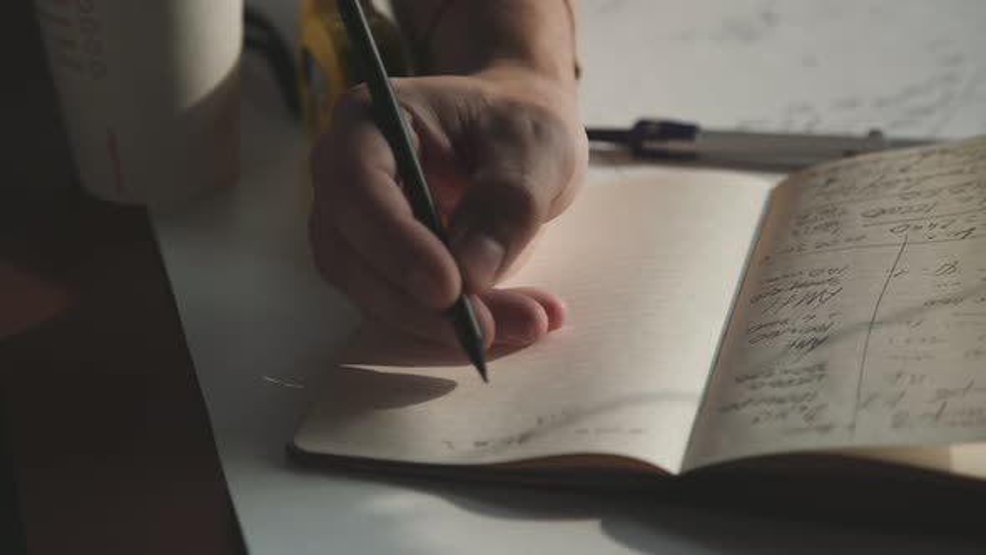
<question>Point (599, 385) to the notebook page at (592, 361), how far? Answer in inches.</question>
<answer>About 0.6 in.</answer>
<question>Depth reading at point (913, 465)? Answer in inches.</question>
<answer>About 20.1 in.</answer>
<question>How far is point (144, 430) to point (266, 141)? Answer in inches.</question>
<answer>About 8.2 in.</answer>
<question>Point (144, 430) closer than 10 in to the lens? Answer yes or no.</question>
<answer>No.</answer>
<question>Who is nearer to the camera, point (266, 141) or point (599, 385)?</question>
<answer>Point (599, 385).</answer>
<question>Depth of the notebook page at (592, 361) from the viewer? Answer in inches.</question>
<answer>About 22.7 in.</answer>
